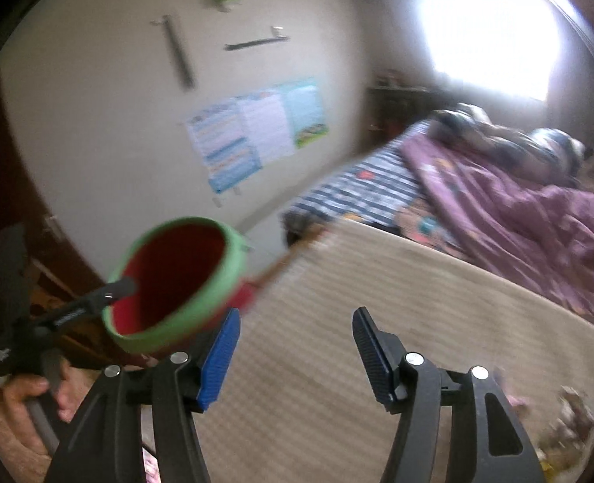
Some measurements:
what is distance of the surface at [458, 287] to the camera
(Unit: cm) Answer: 24.4
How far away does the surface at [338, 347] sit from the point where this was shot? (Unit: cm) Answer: 23.3
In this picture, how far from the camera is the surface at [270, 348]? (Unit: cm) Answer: 24.9
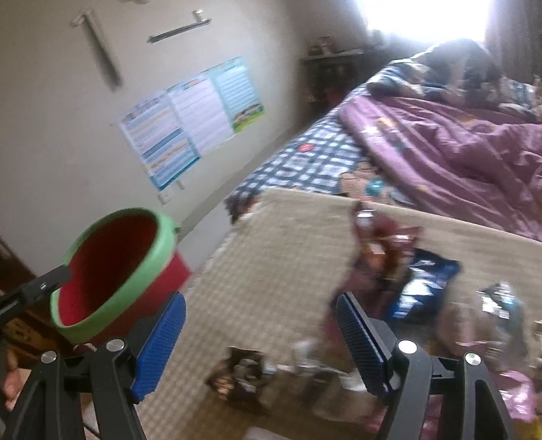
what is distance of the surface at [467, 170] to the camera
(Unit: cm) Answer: 67.2
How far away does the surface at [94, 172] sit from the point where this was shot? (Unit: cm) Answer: 119.5
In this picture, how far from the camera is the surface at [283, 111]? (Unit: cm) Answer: 232.1
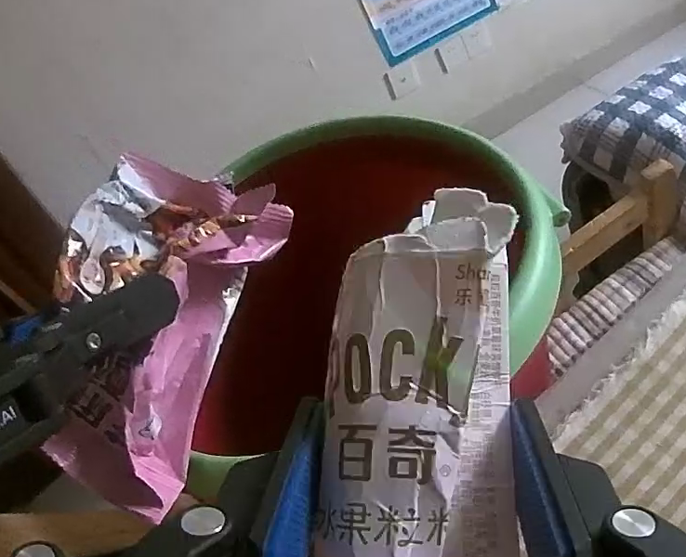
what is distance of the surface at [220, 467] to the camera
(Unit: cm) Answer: 21.8
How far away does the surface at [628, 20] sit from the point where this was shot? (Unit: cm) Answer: 174.1
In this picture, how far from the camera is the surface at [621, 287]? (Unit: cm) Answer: 71.8
